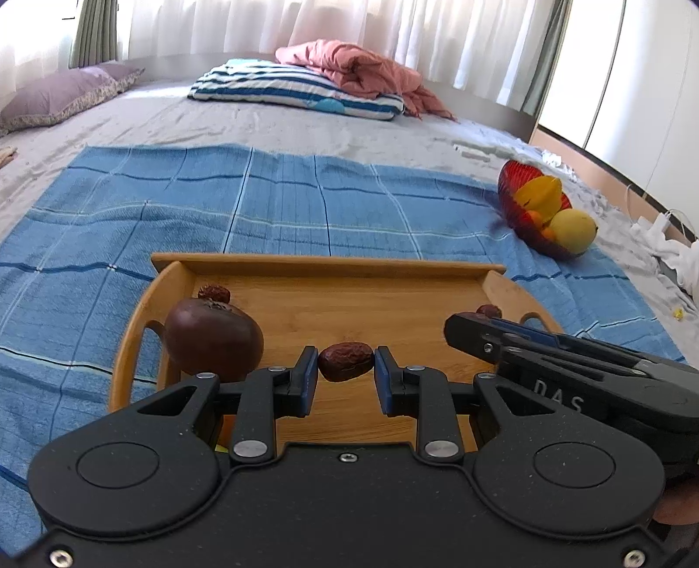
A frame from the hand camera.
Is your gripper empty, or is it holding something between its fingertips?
It is holding a small, wrinkled, reddish-brown item between its fingertips.
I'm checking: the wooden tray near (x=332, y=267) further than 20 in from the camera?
No
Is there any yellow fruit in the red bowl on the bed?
Yes, there is.
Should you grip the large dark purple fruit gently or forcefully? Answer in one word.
Gently
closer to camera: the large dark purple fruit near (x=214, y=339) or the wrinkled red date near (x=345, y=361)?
wrinkled red date
